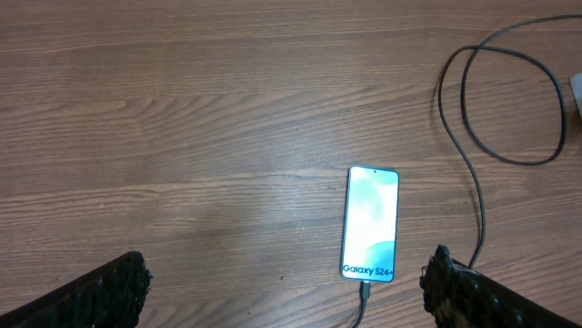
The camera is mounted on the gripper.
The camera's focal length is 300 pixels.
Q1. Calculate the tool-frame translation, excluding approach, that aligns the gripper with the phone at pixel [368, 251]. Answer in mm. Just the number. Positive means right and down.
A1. (108, 219)

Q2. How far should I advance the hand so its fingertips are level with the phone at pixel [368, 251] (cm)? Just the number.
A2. 25

